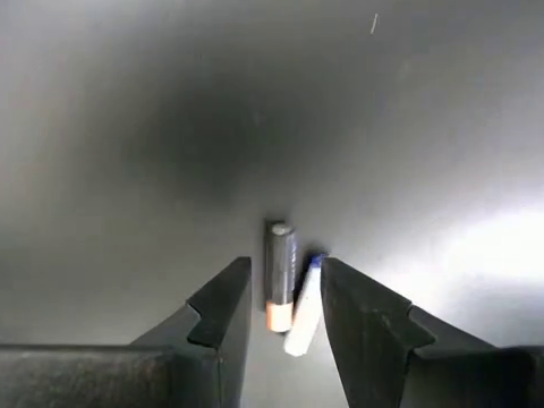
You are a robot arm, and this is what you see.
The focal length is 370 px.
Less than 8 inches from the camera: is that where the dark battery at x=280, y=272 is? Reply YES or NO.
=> YES
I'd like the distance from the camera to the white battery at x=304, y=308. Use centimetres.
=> The depth is 16.0 centimetres.
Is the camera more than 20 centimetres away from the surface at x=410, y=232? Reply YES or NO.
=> NO
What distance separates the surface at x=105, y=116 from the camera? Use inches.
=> It's roughly 4.6 inches from the lens.
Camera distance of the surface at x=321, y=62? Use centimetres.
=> It's about 12.5 centimetres away.
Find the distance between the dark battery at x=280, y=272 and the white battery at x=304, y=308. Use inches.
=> Straight line: 0.9 inches.
